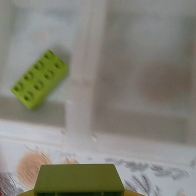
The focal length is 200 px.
Operator: What width must the gripper clear to close on the lime brick at (39,79)?
Robot: 35 millimetres
Operator: How long is the lime brick at (39,79) please?
Robot: 63 millimetres
Operator: How far into the scene is the lime brick at (39,79), counting from the camera?
Robot: 220 millimetres
